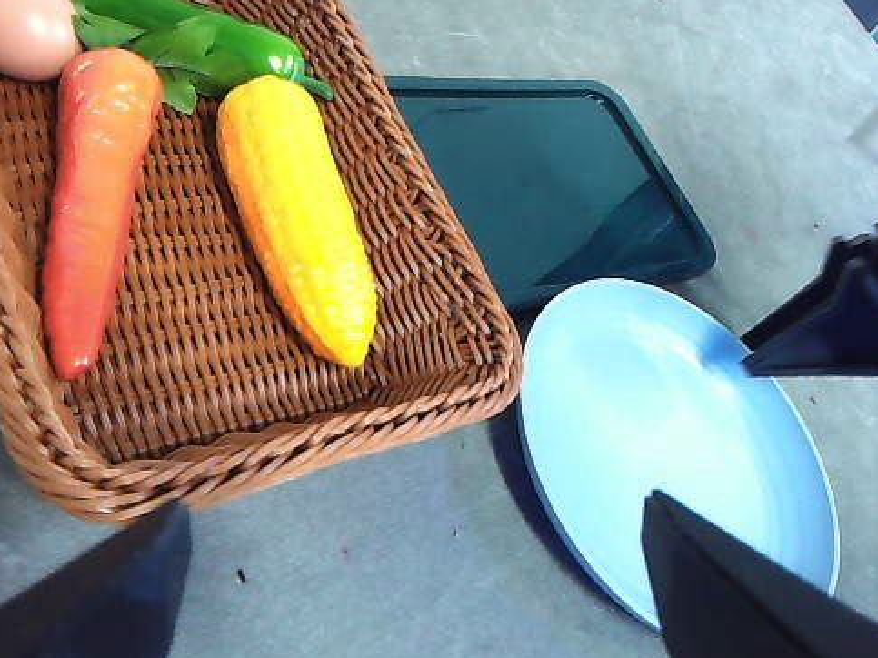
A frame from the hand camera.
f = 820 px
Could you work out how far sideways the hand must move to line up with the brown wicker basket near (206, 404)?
3.4 in to the left
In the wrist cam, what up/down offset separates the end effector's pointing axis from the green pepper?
2.0 in up
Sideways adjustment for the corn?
2.4 in to the left
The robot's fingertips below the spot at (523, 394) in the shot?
yep
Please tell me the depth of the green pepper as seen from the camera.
about 15.3 in
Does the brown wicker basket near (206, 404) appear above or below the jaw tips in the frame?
above
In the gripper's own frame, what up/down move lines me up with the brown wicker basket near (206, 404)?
3.0 in down
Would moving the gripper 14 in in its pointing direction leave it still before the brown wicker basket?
nope
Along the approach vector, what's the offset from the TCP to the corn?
about 9.9 in
